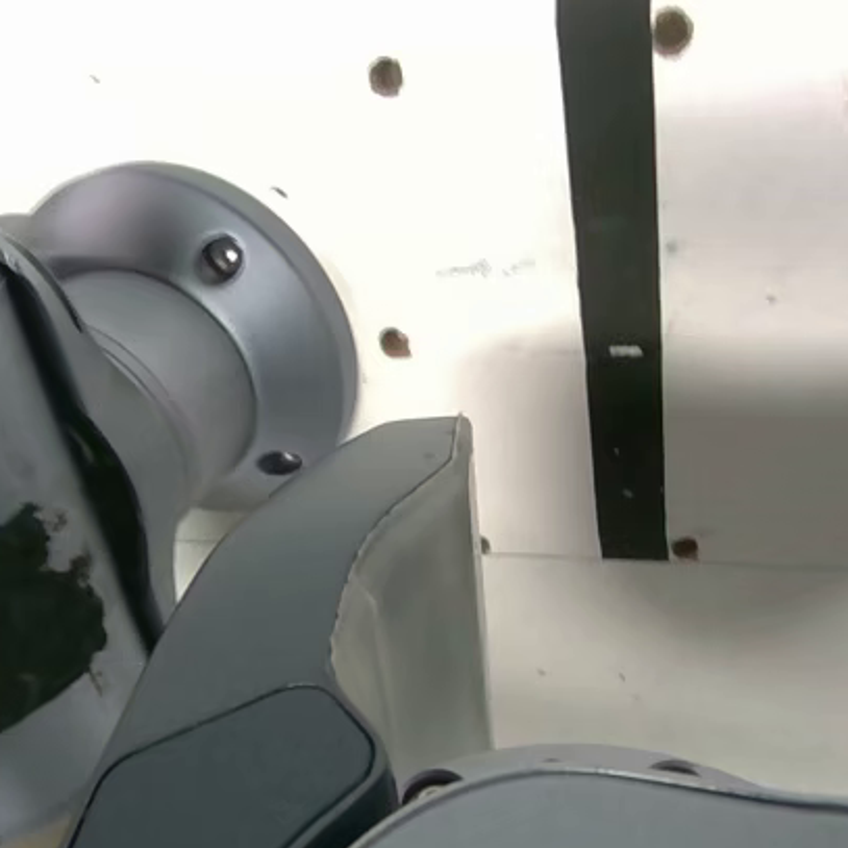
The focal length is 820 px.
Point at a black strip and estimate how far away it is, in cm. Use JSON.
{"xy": [615, 269], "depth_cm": 20.0}
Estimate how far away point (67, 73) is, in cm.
20.4
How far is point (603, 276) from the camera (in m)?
0.20
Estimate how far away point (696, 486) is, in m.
0.23
